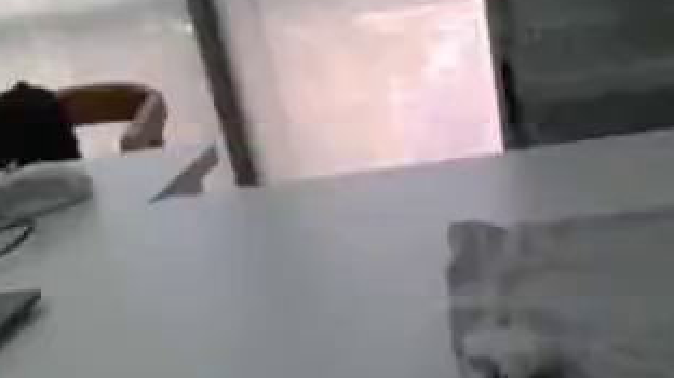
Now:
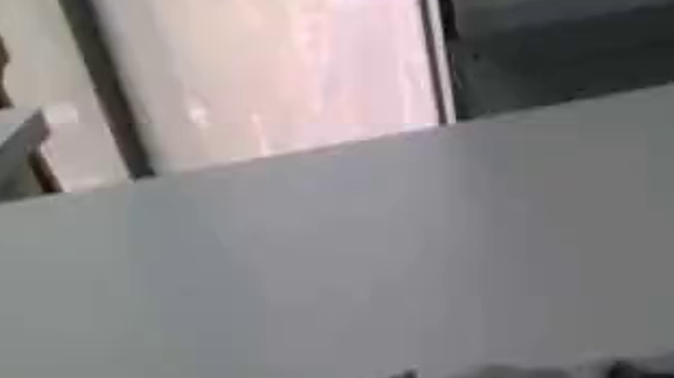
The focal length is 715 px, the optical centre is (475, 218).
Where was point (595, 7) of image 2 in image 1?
[634, 84]
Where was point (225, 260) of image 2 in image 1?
[341, 217]
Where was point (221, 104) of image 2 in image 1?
[326, 161]
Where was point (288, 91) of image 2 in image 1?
[383, 152]
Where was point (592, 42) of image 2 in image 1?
[645, 115]
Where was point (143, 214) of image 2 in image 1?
[291, 196]
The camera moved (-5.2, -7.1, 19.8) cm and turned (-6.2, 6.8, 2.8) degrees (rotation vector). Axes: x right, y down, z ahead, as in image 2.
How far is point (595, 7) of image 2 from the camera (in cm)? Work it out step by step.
In image 1: (634, 84)
Lens distortion: small
Corrected for the turn = (634, 84) rotated by (6.2, -6.8, -2.8) degrees = (541, 0)
Disparity in x = 541 - 595 = -54 px
Pixels from centre = 541 - 475 = 66 px
Depth = (focal length * move right - pixels from centre * move ahead) / disparity = (715 * (-5.2) - 66 * 19.8) / (-54) = (-3718 - 1306.8) / (-54) = -5024.8 / (-54) = 93.1 cm
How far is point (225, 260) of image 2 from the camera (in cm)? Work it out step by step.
In image 1: (341, 217)
Lens distortion: small
Corrected for the turn = (341, 217) rotated by (6.2, -6.8, -2.8) degrees = (248, 147)
Disparity in y = 147 - 260 = -113 px
Pixels from centre = 147 - 218 = -71 px
Depth = (focal length * move down - pixels from centre * move ahead) / disparity = (715 * (-7.1) - (-71) * 19.8) / (-113) = (-5076.5 - (-1405.8)) / (-113) = -3670.7 / (-113) = 32.5 cm
